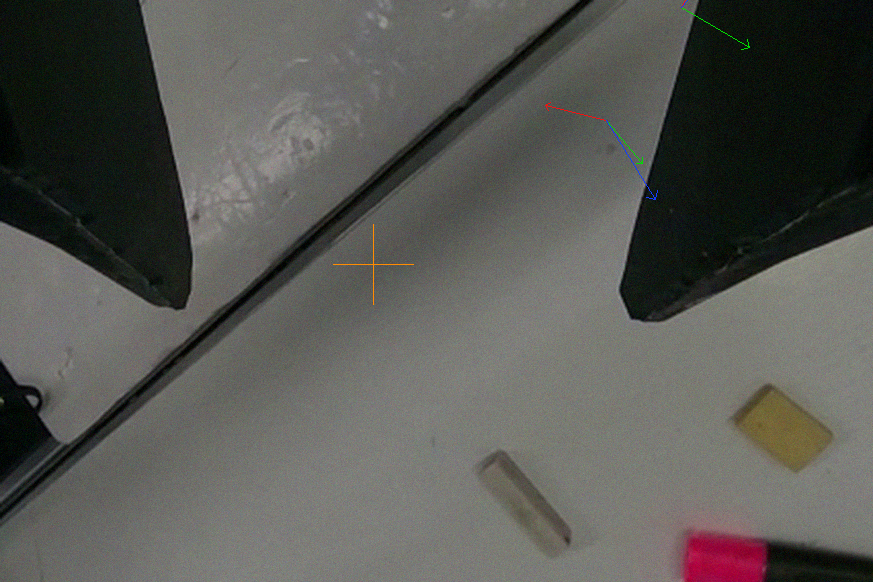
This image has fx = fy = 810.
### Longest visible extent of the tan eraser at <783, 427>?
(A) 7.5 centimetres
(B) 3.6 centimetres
B

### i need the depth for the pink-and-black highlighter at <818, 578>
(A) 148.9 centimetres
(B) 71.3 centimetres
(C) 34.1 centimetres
C

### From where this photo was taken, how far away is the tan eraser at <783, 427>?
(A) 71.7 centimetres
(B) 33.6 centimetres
B

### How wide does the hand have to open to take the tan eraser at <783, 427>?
2.3 centimetres

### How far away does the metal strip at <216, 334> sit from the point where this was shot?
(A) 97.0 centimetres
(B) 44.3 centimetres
B

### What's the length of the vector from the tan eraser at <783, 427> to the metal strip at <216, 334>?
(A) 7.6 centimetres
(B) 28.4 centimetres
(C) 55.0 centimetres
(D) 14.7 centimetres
B

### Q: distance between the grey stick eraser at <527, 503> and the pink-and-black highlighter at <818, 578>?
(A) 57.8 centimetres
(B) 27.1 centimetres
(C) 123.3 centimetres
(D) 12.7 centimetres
D

